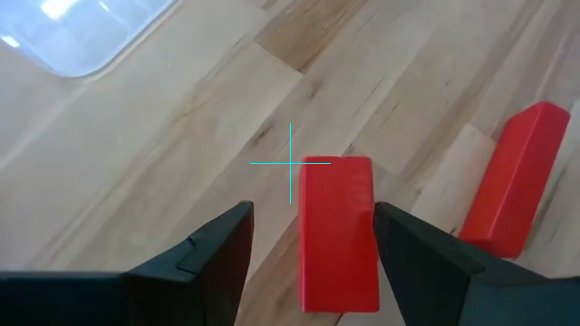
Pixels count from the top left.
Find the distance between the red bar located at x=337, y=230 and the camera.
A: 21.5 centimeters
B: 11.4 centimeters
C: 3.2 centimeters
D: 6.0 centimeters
B
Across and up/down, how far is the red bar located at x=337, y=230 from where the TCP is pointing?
0.8 centimeters to the right; 0.7 centimeters down
